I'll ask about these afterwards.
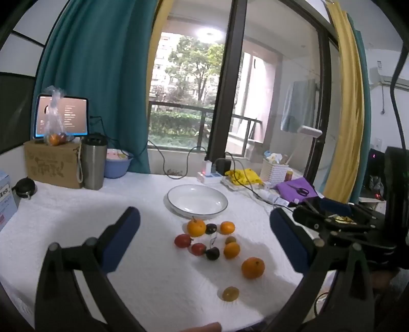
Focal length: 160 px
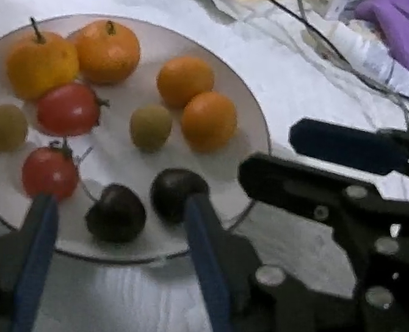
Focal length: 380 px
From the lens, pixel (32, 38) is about 19 cm away.
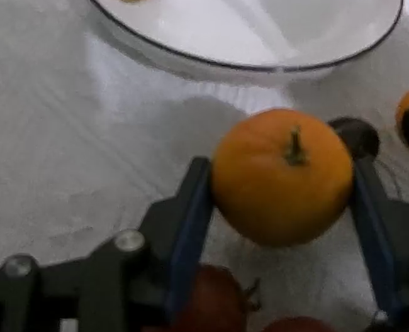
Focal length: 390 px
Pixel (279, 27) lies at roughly 18 cm from the camera.
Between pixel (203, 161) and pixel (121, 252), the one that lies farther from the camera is pixel (203, 161).
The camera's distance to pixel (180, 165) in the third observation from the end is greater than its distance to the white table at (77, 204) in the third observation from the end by 50 cm.
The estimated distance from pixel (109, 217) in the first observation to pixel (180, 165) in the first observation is 52 cm.
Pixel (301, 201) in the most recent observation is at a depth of 10 cm.
